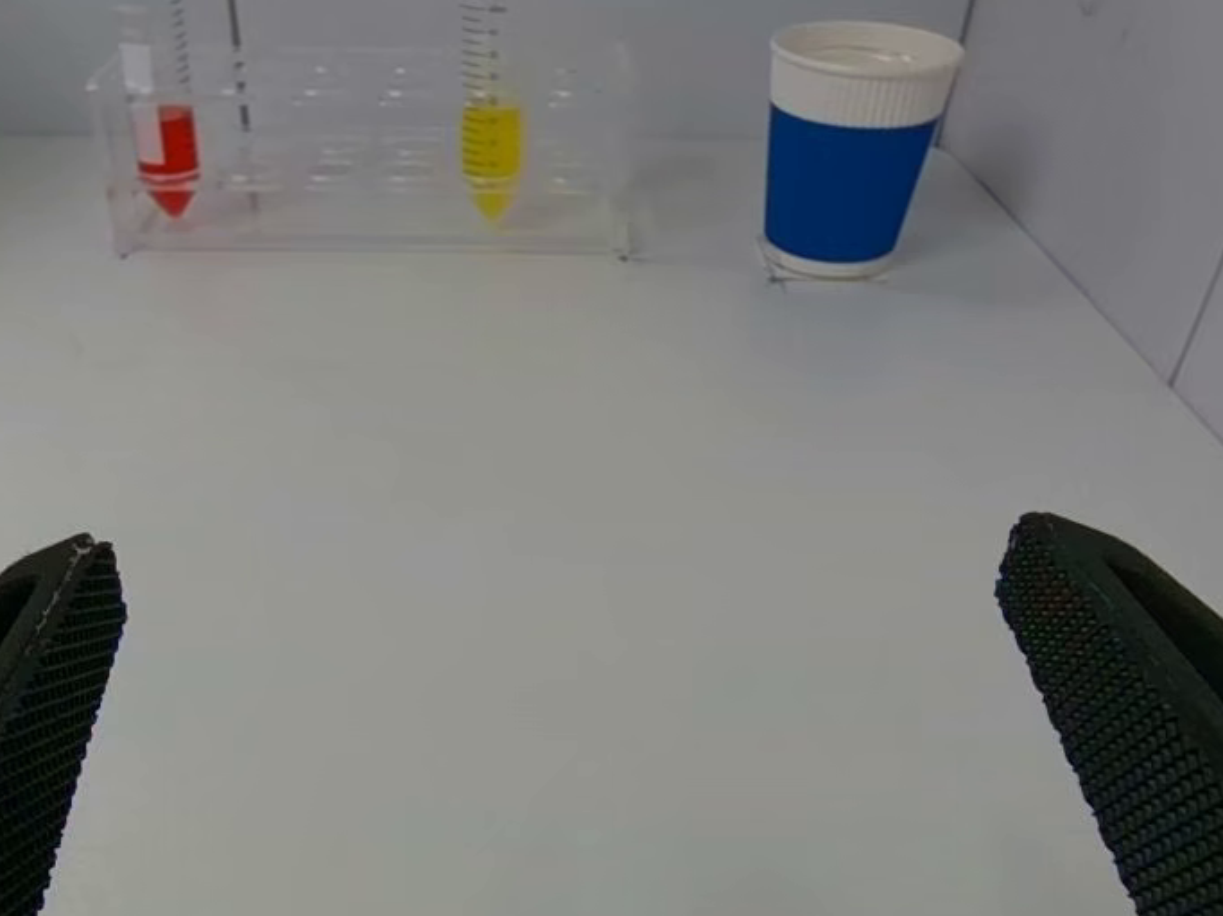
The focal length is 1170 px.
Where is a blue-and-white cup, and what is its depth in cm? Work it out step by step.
Position in the image: (865, 72)
Endpoints: (857, 277), (868, 22)
Size in pixels = √((868 − 857)² + (277 − 22)²) = 255 px
Actual size ≈ 10.9 cm
Depth = focal length × actual size / size in pixels = 1170 × 10.9 / 255 = 50.0 cm
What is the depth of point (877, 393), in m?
0.440
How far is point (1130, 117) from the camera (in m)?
0.475
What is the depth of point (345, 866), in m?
0.266
